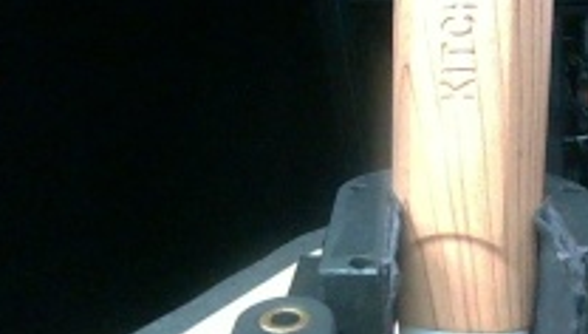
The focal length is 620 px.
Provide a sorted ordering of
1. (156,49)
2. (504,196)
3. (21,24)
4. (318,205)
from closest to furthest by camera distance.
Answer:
1. (504,196)
2. (21,24)
3. (156,49)
4. (318,205)

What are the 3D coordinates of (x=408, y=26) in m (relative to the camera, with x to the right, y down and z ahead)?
(0.017, -0.020, 0.090)

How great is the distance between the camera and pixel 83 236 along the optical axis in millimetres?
1220

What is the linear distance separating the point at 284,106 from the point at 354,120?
16.8cm

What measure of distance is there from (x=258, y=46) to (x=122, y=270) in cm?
54.6

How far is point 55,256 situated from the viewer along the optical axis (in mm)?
1195

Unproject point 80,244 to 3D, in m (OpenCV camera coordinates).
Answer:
(-0.389, 0.147, 1.220)

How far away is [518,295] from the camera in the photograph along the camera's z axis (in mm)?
88

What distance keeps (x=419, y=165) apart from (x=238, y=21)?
1302 millimetres

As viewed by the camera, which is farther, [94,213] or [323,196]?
[323,196]

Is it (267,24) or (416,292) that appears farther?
(267,24)

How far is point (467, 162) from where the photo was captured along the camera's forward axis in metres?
0.09

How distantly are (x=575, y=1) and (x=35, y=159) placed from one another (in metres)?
0.96

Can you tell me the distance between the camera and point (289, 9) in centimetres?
142.2

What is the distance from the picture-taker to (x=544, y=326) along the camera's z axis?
8.4cm

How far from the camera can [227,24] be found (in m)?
1.33

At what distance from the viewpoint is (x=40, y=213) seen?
1.17 metres

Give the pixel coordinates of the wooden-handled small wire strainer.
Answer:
[473,72]
